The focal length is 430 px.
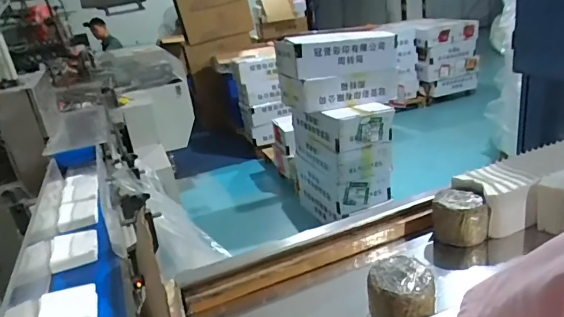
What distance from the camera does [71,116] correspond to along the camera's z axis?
6.437ft

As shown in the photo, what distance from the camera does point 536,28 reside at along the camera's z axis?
1.10 m

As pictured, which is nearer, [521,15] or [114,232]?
[114,232]

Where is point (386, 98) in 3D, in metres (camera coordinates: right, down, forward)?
(0.655, -0.377, 2.679)

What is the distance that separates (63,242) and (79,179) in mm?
400

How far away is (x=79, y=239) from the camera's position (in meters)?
1.00

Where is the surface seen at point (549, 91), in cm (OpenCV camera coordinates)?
(77.6, -19.3, 124.3)

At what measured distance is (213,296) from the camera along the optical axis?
692 millimetres

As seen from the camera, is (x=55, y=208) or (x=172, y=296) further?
(x=55, y=208)

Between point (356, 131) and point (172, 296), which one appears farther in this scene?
point (356, 131)

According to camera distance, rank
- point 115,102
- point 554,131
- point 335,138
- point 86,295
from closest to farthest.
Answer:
point 86,295, point 554,131, point 335,138, point 115,102

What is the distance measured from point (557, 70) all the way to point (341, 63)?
1.22 metres

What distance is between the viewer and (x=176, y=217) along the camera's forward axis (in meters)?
1.37

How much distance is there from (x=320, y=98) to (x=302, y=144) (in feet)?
1.45

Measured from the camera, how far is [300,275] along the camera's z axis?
740 mm

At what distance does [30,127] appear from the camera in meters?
1.53

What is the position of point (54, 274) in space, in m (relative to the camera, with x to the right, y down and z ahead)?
(-0.486, 0.248, 0.916)

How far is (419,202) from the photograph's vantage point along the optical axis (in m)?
0.84

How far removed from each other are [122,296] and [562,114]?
135.8 centimetres

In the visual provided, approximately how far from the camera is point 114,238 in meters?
0.97

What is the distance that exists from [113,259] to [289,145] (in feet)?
6.87

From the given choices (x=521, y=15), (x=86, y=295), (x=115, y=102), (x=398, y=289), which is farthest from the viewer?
(x=115, y=102)

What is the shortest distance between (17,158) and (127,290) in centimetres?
101.9
